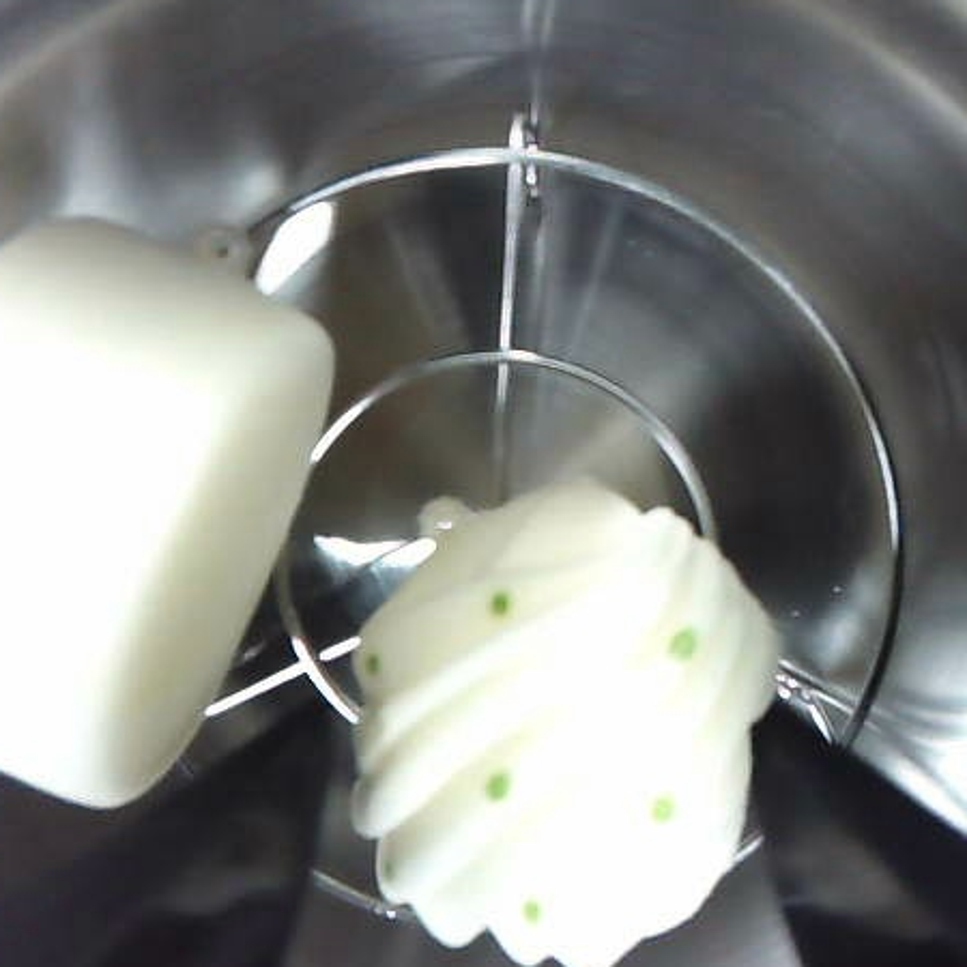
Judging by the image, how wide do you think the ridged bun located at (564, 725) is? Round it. 2 inches
